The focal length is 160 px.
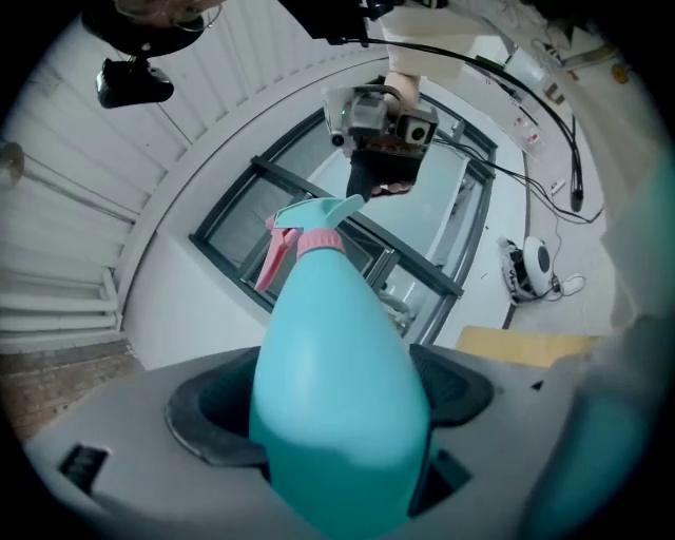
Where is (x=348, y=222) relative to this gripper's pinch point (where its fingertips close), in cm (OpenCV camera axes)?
(8.6, -42.0, 106.7)

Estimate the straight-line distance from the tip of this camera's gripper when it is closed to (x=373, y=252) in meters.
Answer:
1.357

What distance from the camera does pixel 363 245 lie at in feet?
4.641

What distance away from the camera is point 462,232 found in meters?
1.564

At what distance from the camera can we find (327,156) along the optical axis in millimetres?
1433

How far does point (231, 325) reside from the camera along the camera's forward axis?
0.792 m

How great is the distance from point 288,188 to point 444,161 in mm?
1750

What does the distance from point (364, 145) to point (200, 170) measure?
1.508m

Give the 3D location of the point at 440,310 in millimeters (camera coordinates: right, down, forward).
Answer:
(896, 348, 1207)

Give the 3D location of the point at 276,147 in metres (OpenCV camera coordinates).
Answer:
(-0.605, -1.261, 1.335)

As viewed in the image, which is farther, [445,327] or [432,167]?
[432,167]

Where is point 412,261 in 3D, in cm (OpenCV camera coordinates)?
(58.6, -7.0, 114.6)

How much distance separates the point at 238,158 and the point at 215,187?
1.101 feet

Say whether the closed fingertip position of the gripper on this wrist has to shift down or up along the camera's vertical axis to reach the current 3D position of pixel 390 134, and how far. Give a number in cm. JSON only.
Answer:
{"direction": "up", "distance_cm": 23.8}

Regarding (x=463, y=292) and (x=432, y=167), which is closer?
(x=463, y=292)

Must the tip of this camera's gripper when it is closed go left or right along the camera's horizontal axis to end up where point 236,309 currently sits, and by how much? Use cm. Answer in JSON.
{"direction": "left", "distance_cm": 57.2}

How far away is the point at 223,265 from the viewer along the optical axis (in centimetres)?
111.9

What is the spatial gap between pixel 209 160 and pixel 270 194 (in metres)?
0.634

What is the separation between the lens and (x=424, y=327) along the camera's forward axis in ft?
4.200

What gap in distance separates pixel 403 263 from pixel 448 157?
59.20 inches

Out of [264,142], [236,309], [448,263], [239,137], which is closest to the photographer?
[236,309]

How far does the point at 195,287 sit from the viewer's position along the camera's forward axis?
0.817 metres

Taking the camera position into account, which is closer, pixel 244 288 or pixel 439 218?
pixel 244 288

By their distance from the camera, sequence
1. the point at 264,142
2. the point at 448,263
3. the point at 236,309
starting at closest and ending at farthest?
1. the point at 236,309
2. the point at 264,142
3. the point at 448,263

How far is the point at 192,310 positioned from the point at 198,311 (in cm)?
5.8

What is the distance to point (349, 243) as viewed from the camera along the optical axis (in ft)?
4.736

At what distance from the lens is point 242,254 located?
4.388 feet
